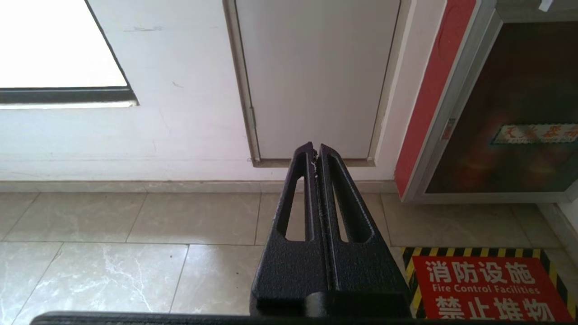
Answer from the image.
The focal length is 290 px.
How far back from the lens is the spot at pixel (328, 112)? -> 1.18 m.
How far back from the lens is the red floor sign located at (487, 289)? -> 1.12 m.
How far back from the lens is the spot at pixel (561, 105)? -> 0.88 m.
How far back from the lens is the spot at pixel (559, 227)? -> 1.25 m.
